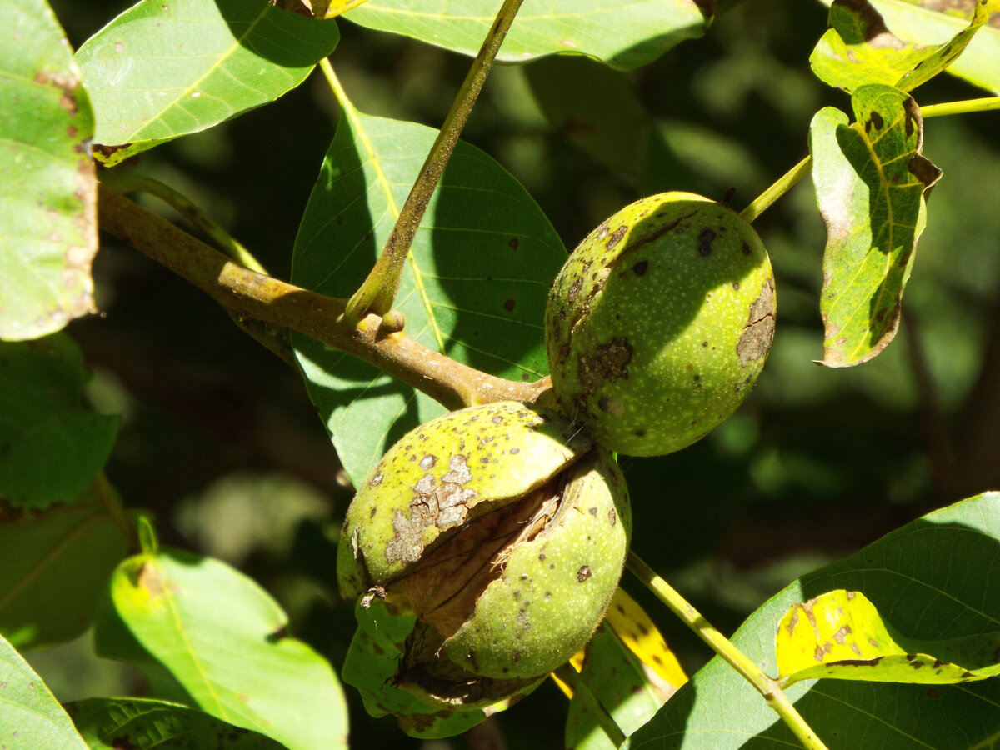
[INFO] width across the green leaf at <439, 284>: 4.7 cm
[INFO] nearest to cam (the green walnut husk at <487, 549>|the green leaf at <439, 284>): The green walnut husk
